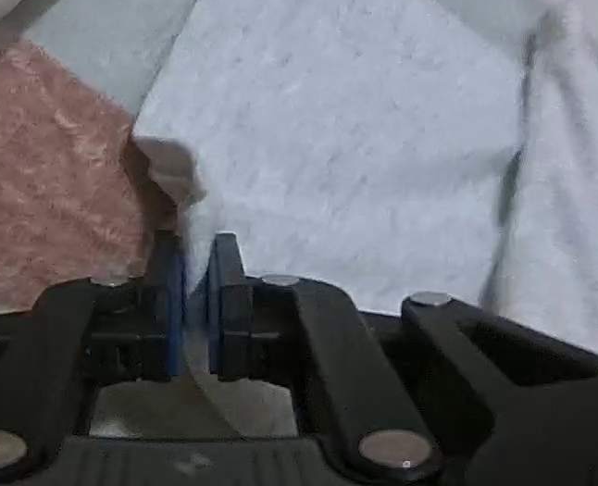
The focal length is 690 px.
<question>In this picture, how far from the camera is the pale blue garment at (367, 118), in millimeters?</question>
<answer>222</answer>
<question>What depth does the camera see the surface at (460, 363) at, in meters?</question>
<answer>0.083</answer>
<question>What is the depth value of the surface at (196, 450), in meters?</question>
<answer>0.069</answer>
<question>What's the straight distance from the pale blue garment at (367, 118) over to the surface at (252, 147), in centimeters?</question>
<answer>4.9</answer>
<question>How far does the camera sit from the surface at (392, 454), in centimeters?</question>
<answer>6.8</answer>
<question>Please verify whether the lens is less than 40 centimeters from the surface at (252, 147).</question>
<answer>Yes.</answer>
